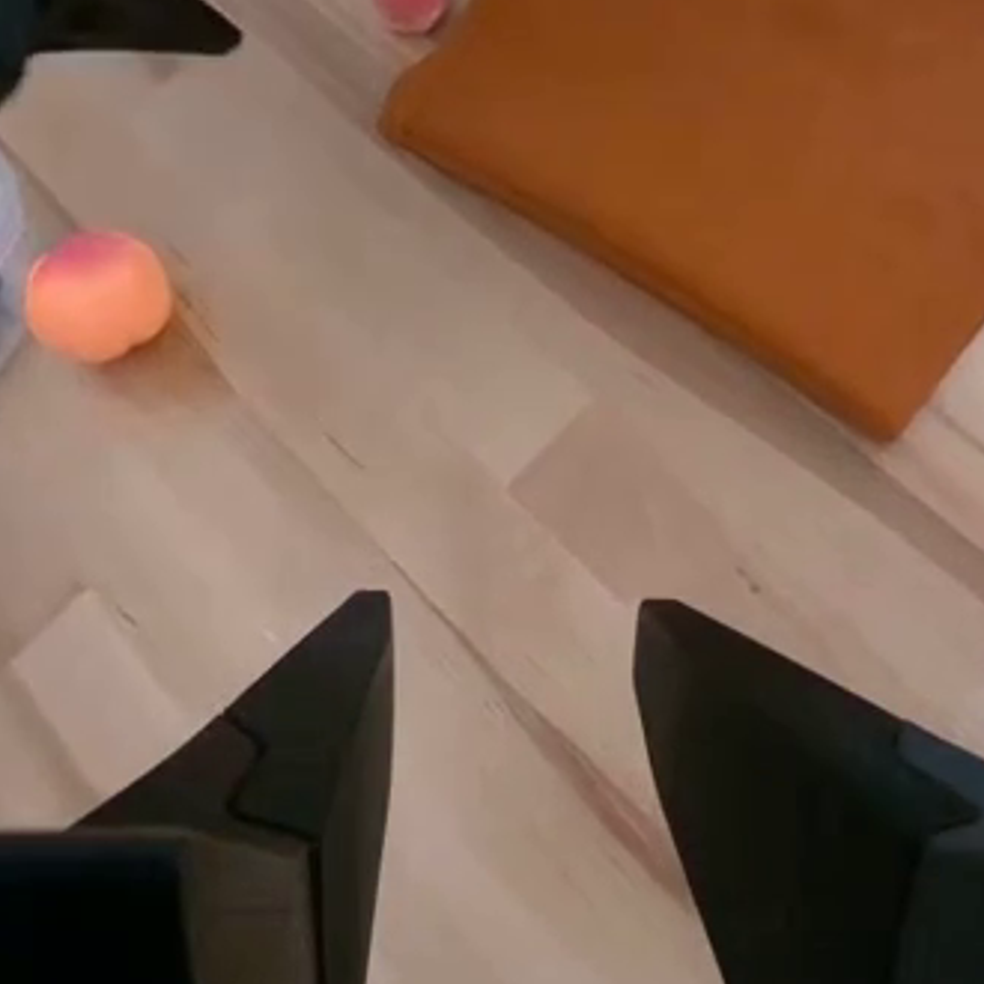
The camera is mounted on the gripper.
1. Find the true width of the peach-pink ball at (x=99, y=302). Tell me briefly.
The peach-pink ball at (x=99, y=302): about 5.3 cm.
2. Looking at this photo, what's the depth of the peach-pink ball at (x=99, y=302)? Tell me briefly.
About 35.5 cm from the camera.
